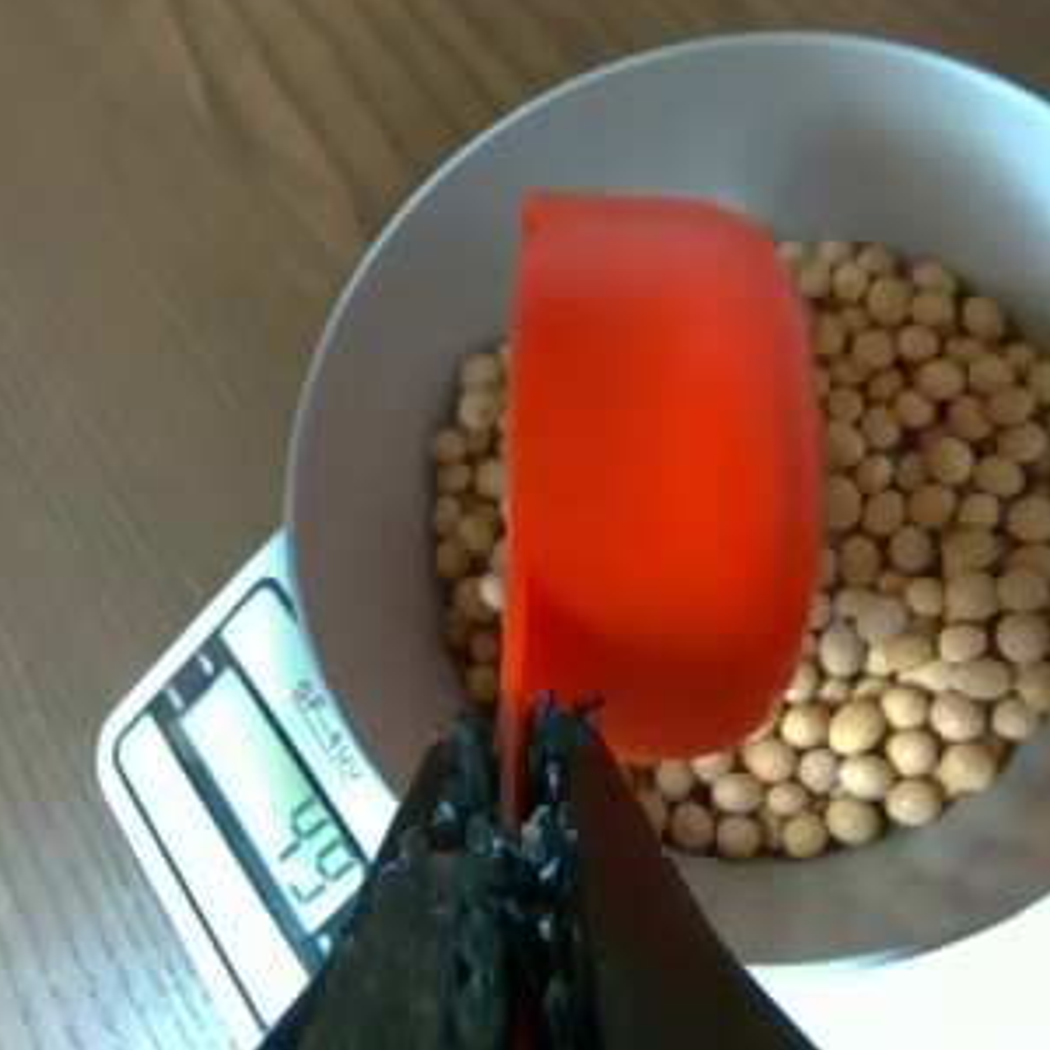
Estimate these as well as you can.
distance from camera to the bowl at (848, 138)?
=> 16.0 cm
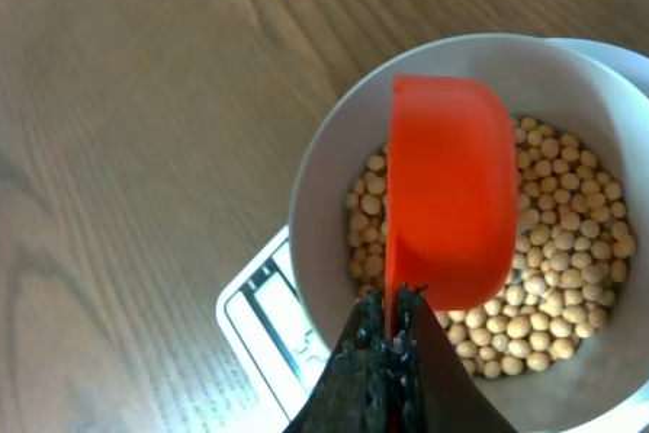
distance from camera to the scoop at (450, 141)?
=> 10.7 cm
